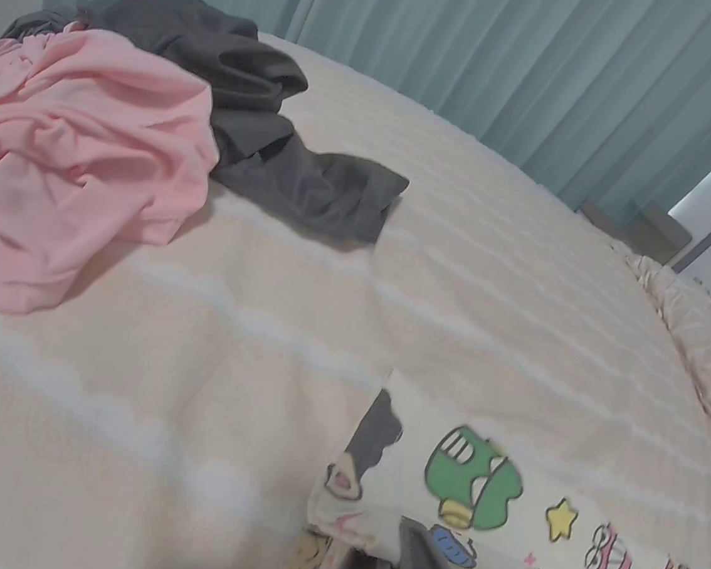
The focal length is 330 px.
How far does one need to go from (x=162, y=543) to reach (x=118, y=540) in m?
0.01

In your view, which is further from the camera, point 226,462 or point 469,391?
point 469,391

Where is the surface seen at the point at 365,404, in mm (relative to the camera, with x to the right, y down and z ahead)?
(4, 55, 144)

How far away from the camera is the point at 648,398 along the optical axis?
0.933 feet

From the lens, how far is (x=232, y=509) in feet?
0.31

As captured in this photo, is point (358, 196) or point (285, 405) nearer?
point (285, 405)

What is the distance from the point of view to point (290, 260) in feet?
0.66

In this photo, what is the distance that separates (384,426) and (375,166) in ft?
0.75

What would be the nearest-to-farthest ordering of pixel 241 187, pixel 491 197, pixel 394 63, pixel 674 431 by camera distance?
pixel 241 187 < pixel 674 431 < pixel 491 197 < pixel 394 63

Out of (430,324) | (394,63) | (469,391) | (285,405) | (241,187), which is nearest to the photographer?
(285,405)

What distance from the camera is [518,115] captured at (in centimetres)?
113.9

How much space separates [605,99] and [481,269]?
1.32m

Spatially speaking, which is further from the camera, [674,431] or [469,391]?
[674,431]

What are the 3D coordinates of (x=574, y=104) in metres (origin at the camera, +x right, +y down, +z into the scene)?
(0.811, -0.745, 1.050)

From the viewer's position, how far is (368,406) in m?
0.14

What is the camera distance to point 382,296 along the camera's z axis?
0.679ft

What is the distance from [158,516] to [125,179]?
0.569ft

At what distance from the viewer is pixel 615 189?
1.22 m

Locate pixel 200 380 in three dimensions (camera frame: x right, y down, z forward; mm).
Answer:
(-65, 37, 126)

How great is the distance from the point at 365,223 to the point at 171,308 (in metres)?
0.13

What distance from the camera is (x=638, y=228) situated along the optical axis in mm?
1179

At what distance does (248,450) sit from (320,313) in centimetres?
8.4

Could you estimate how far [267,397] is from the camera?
0.427ft
